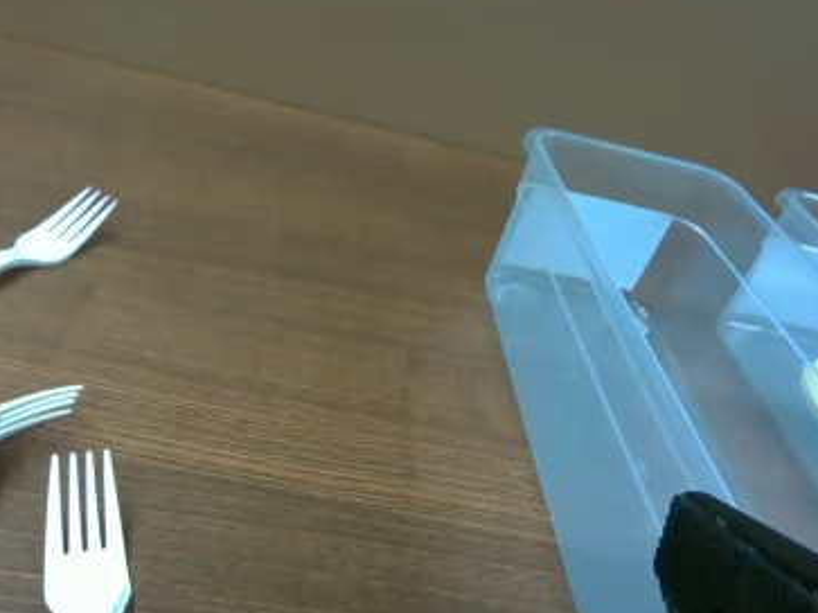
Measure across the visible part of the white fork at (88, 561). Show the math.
Real size: about 2.6 cm
Endpoints: (46, 561), (125, 561)
Size in pixels = 125 - 46 = 79 px
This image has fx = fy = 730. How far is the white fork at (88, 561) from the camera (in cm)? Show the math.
Depth = focal length * real size / size in pixels = 730 * 2.6 / 79 = 24.0 cm
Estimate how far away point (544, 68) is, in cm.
58.2
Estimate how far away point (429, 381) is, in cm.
36.7
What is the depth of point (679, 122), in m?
0.604
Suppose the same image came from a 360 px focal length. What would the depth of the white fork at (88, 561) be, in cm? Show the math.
Depth = focal length * real size / size in pixels = 360 * 2.6 / 79 = 11.8 cm
